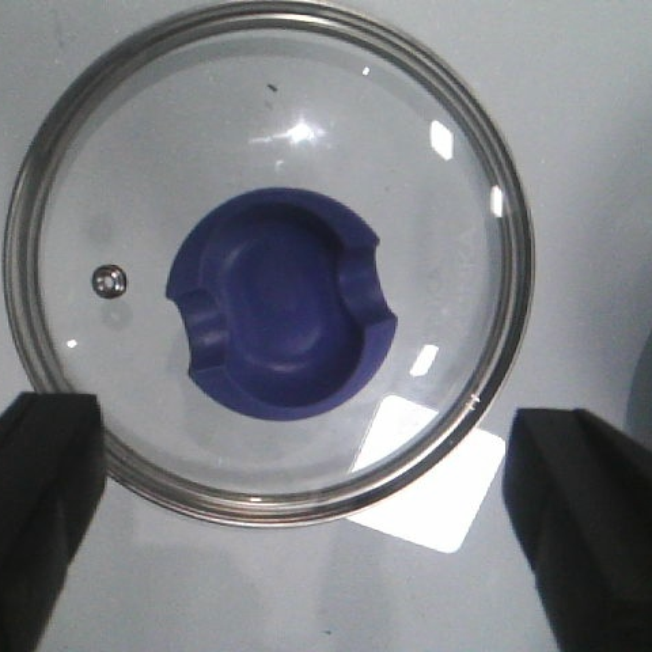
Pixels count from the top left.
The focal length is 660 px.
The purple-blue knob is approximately 53 mm in width.
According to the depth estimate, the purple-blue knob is 181 mm from the camera.
